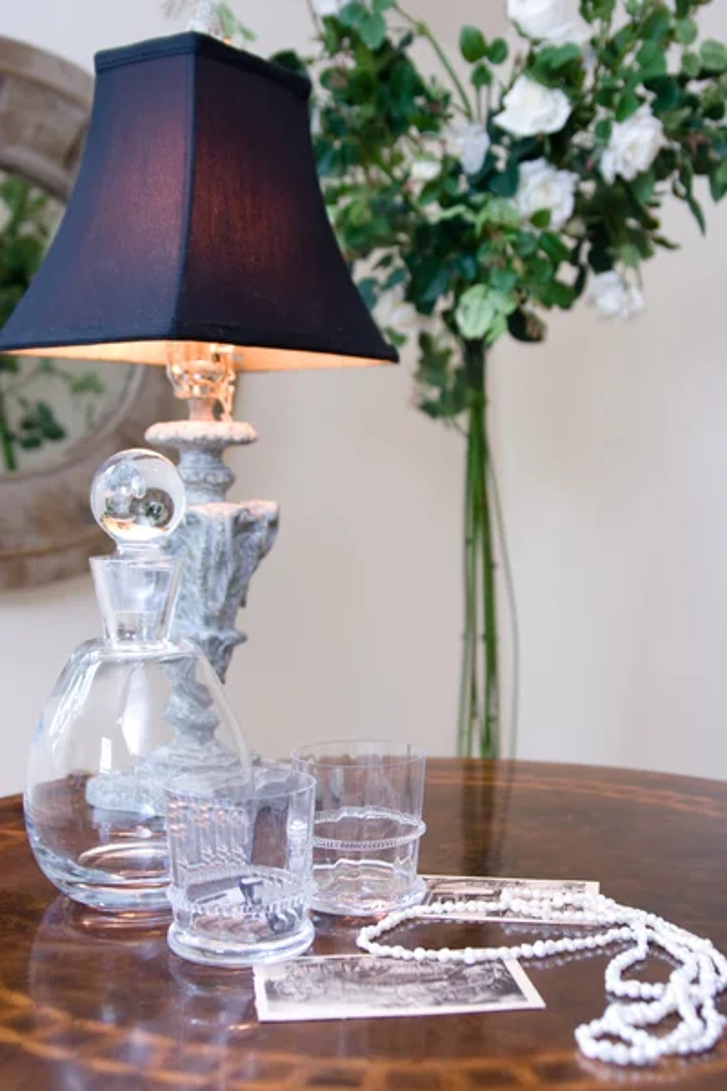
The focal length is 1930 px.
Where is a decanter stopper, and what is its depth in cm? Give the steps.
Position in the image: (139, 546)
Opposite edges: (137, 642), (139, 450)
Apparent size = √((139 − 137)² + (642 − 450)²) = 192 px
Actual size ≈ 10.6 cm
Depth = focal length × actual size ÷ apparent size = 1930 × 10.6 ÷ 192 = 106.6 cm
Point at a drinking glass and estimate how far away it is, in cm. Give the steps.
Position in the image: (240, 864)
Opposite edges: (235, 964), (248, 768)
Apparent size = √((248 − 235)² + (964 − 768)²) = 196 px
Actual size ≈ 9.8 cm
Depth = focal length × actual size ÷ apparent size = 1930 × 9.8 ÷ 196 = 96.5 cm
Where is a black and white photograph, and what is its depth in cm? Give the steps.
Position in the image: (386, 988)
Opposite edges: (255, 991), (531, 988)
Apparent size = √((531 − 255)² + (991 − 988)²) = 276 px
Actual size ≈ 13.0 cm
Depth = focal length × actual size ÷ apparent size = 1930 × 13.0 ÷ 276 = 90.9 cm
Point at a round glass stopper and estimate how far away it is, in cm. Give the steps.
Position in the image: (137, 497)
Opposite edges: (122, 451), (153, 544)
Apparent size = √((153 − 122)² + (544 − 451)²) = 98 px
Actual size ≈ 5.4 cm
Depth = focal length × actual size ÷ apparent size = 1930 × 5.4 ÷ 98 = 106.3 cm
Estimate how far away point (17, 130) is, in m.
1.61
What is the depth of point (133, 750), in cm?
101.3
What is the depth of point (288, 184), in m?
1.20
